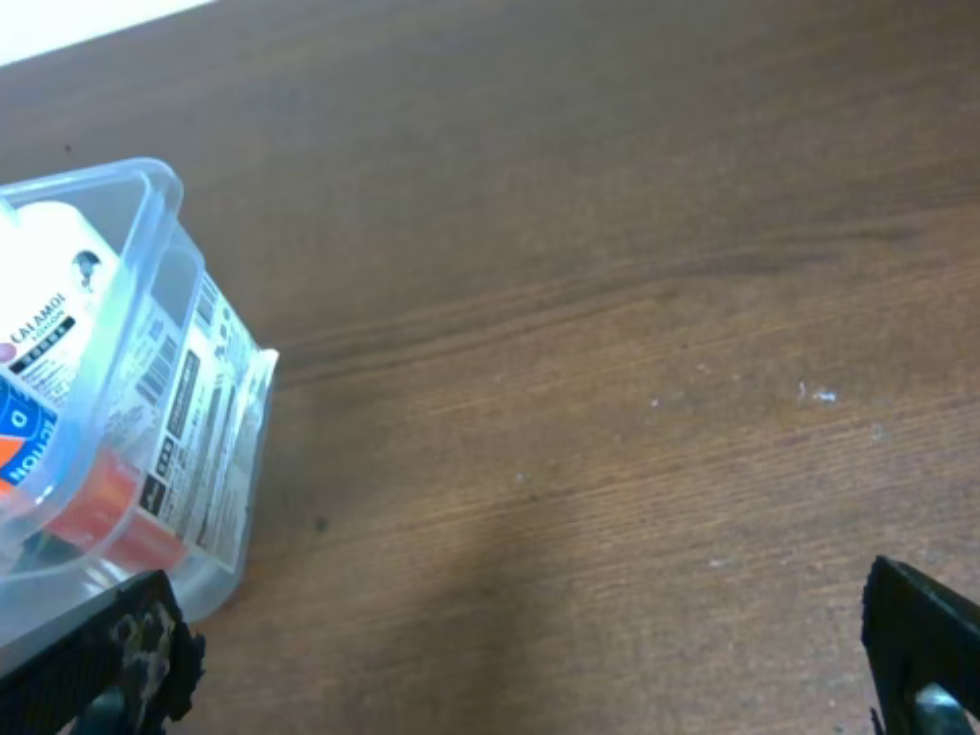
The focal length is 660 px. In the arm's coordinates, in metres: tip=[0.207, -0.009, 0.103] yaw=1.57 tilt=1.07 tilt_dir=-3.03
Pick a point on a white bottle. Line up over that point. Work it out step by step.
White bottle: pixel (17, 266)
Spot straight below the gripper: (574, 726)
Offset right in the image ≈ -0.151 m
Offset up in the image ≈ 0.111 m
Image right, in the arm's axes = (cos(yaw), sin(yaw)) = (cos(1.57), sin(1.57)) = (0.001, 1.000)
Image up, in the arm's axes = (-sin(yaw), cos(yaw)) = (-1.000, 0.001)
Move = offset right × image right + offset up × image up = -0.151 × (0.001, 1.000) + 0.111 × (-1.000, 0.001) = (-0.111, -0.151) m
Goal = tip + move = (0.207, -0.009) + (-0.111, -0.151) = (0.096, -0.160) m
Distance to move = √((-0.111)² + (-0.151)²) = 0.187 m
Lined up before the move (within 0.02 m)? 0.187 ≥ 0.02, so no
